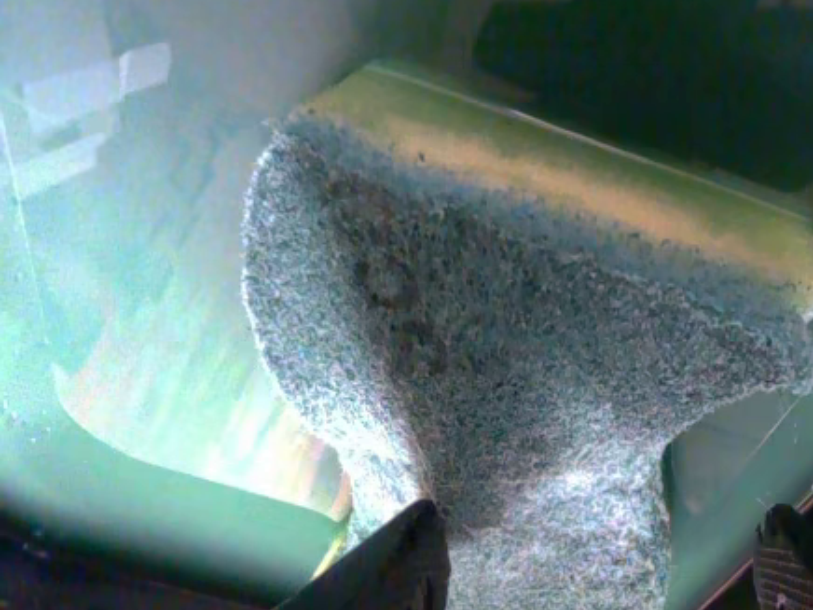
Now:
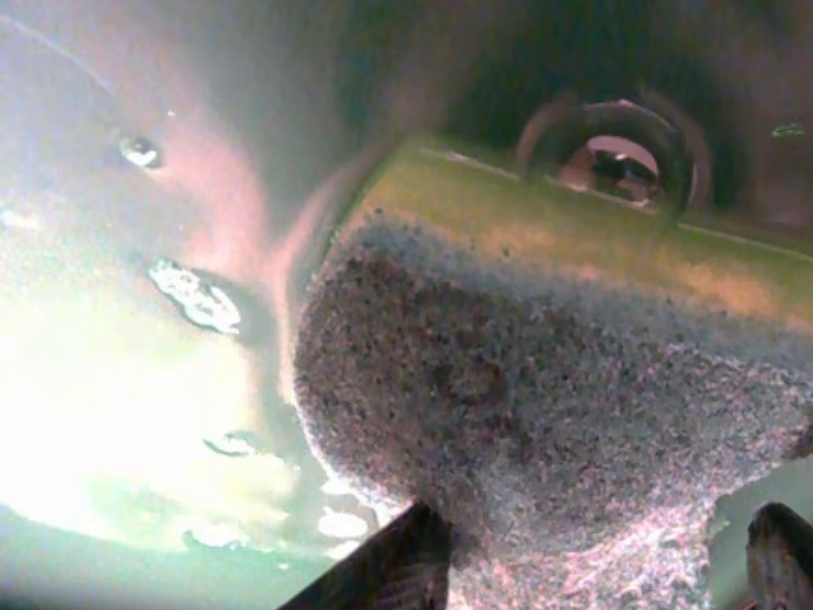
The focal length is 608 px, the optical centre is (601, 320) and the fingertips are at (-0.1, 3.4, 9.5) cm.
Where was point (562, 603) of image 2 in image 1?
[504, 536]
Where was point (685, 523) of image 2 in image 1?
[627, 469]
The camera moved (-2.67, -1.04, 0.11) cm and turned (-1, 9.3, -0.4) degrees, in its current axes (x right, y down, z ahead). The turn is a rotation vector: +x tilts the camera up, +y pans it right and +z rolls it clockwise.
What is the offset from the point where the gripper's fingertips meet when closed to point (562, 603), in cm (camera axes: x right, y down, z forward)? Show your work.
In image 1: (504, 536)
Lens distortion: small
With the camera's turn undone = (504, 536) rotated by (1, -9.3, 0.4) degrees = (399, 532)
Parallax in x = 399 - 562 = -163 px
Pixels from centre = 399 - 601 = -202 px
Depth = (focal length * move right - pixels from centre * move ahead) / parallax = (608 * (-2.67) - (-202) * 0.11) / (-163) = (-1623.36 - (-22.22)) / (-163) = -1601.14 / (-163) = 9.8 cm
Right of the camera = (x - centre x) * depth / focal length = (562 - 601) * 9.8 / 608 = -0.6 cm
Down from the camera = (y - centre y) * depth / focal length = (603 - 320) * 9.8 / 608 = 4.6 cm
Offset = (right, down, depth) - fingertips = (-0.6, 4.6, 9.8) - (-0.1, 3.4, 9.5) = (-0.5, 1.2, 0.3) cm
Between the fingers? maybe
